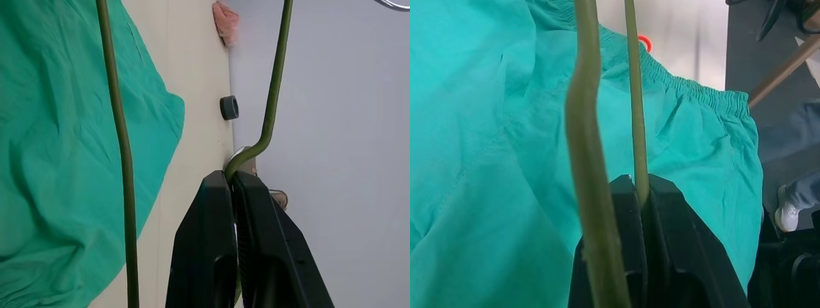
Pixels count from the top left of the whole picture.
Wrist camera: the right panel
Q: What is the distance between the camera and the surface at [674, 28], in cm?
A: 36 centimetres
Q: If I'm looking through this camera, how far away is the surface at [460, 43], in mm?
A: 211 millimetres
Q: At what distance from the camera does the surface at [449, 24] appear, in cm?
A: 22 centimetres
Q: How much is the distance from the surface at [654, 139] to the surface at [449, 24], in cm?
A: 18 centimetres
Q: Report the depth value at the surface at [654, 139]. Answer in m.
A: 0.23 metres
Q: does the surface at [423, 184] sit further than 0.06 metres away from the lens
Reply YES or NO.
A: YES
